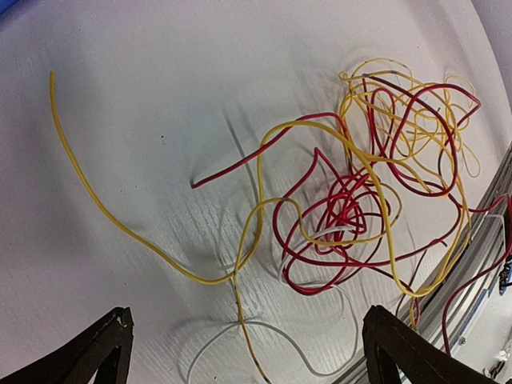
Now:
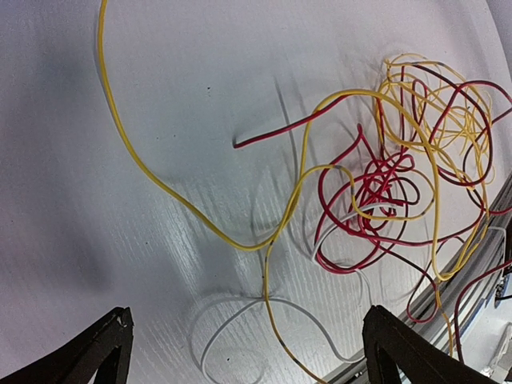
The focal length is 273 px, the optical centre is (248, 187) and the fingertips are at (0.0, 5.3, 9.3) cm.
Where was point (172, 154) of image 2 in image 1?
[136, 203]
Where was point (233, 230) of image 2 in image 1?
[200, 266]
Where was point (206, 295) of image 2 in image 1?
[184, 324]
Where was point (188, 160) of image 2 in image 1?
[151, 207]
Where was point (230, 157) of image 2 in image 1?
[190, 197]
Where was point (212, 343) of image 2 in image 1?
[195, 364]
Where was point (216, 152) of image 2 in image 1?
[176, 195]
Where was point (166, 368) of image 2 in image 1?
out of view
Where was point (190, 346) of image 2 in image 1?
[178, 368]
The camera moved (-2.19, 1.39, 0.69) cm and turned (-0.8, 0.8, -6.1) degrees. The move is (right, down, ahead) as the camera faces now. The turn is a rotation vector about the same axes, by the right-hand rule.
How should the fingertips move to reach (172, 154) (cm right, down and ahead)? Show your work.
Same point in image 1: (136, 203)
Lens distortion: too large to triangulate
Depth by eye ≈ 11.0 cm
Right of the camera ≈ -3.2 cm
Down from the camera ≈ -1.4 cm
From the fingertips = (right, down, depth) − fingertips = (-3.2, -1.4, 11.0) − (0.0, 5.3, 9.3) = (-3.2, -6.7, 1.7) cm
Between the fingers? no
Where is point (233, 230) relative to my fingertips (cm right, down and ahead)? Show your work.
Same point in image 1: (200, 266)
Lens distortion: small
Without the rotation = (200, 266) rotated by (0.8, -0.8, 6.1) degrees = (188, 256)
Parallax in x = 188 − 233 = -45 px
Pixels from centre = 188 − 248 = -60 px
Depth = (focal length × move right − pixels from centre × move ahead) ÷ parallax = (273 × (-2.19) − (-60) × 0.69) ÷ (-45) = (-597.87 − (-41.4)) ÷ (-45) = -556.47 ÷ (-45) = 12.4 cm
Right of the camera = (x − centre x) × depth ÷ focal length = (233 − 248) × 12.4 ÷ 273 = -0.7 cm
Down from the camera = (y − centre y) × depth ÷ focal length = (230 − 187) × 12.4 ÷ 273 = 2.0 cm
From the fingertips = (right, down, depth) − fingertips = (-0.7, 2.0, 12.4) − (0.0, 5.3, 9.3) = (-0.7, -3.3, 3.1) cm
Between the fingers? no
